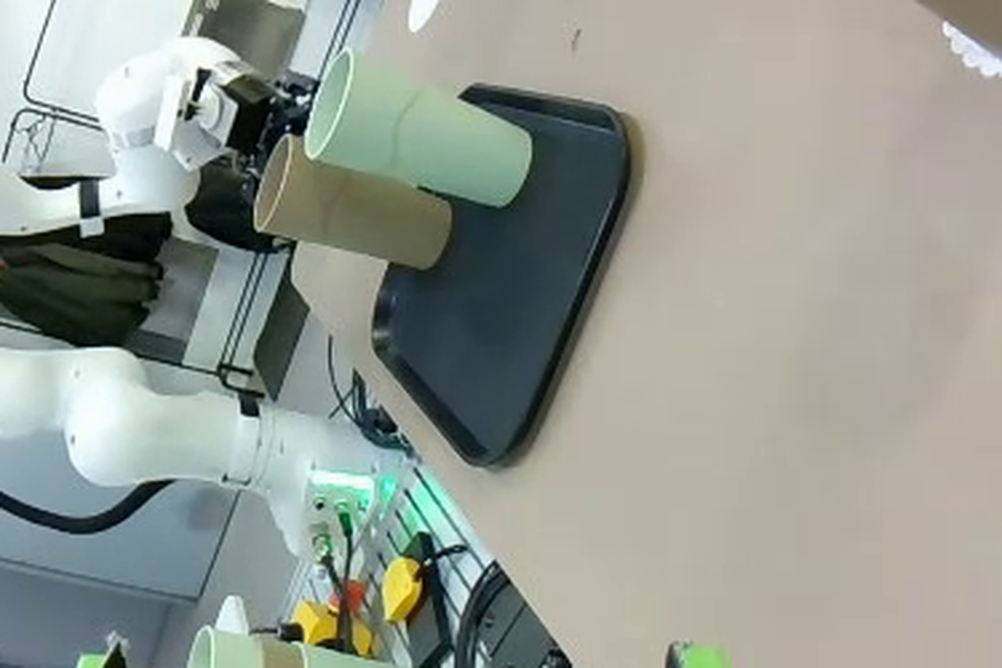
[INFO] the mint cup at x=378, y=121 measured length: 170 millimeters
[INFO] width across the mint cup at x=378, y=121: 74 millimeters
